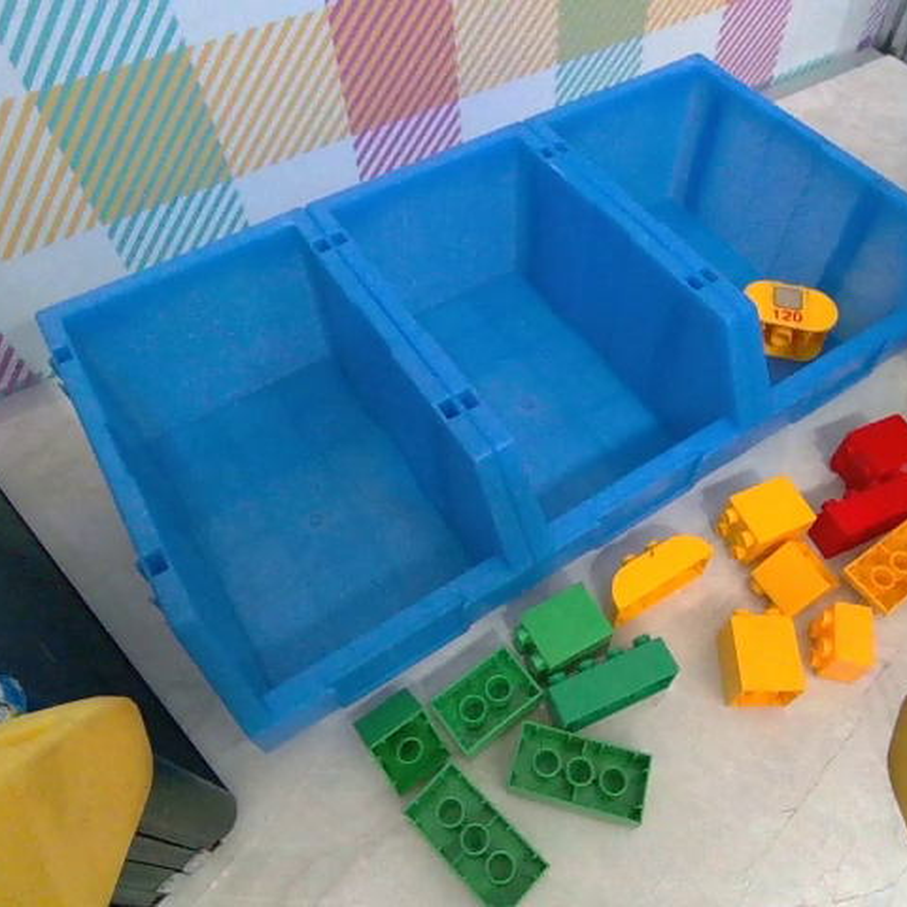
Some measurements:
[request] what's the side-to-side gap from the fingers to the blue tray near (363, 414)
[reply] 95 millimetres left, more or less.
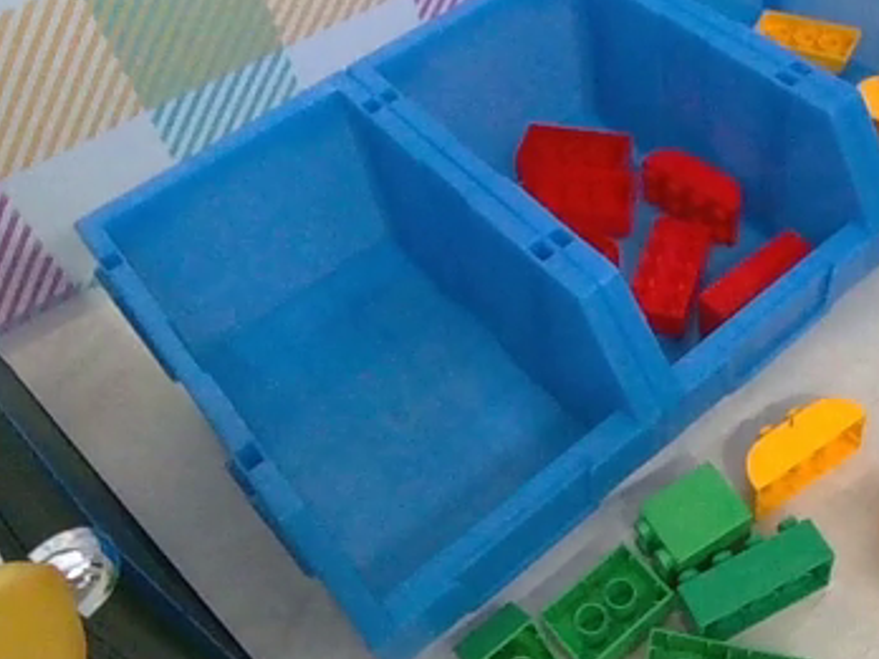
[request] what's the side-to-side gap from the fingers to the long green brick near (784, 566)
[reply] 89 millimetres right, more or less.
